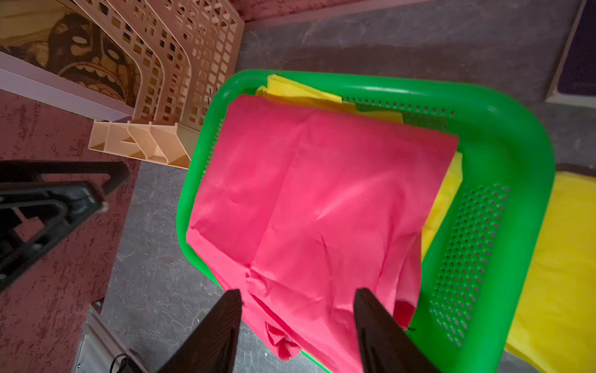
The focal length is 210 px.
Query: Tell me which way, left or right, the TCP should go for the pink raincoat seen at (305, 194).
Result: right
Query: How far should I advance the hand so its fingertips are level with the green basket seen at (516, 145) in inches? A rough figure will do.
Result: 4 inches
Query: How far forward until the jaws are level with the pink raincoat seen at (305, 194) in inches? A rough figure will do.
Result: 5 inches
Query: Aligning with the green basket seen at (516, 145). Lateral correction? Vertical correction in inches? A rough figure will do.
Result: 7 inches right; 2 inches up
